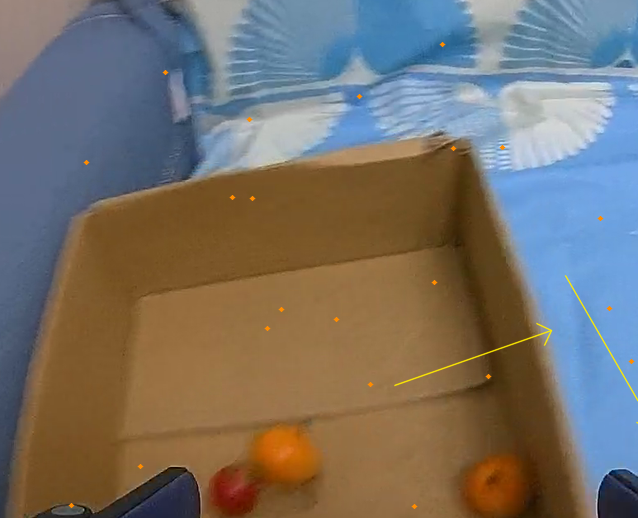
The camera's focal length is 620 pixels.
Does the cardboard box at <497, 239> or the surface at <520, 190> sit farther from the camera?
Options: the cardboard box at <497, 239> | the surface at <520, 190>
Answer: the surface at <520, 190>
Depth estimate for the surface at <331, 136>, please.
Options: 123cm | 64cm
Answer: 64cm
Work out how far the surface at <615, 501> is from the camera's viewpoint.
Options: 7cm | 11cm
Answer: 11cm
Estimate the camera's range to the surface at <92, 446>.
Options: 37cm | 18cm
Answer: 37cm
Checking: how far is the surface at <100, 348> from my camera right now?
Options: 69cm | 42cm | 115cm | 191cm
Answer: 42cm
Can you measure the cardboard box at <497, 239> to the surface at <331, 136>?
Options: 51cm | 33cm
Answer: 33cm
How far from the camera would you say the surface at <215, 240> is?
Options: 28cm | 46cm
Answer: 46cm
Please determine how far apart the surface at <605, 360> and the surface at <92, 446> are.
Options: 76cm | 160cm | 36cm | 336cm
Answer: 36cm
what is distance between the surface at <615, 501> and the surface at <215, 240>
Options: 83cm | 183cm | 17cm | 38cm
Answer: 38cm
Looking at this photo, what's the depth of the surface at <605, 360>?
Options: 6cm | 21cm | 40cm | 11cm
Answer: 40cm
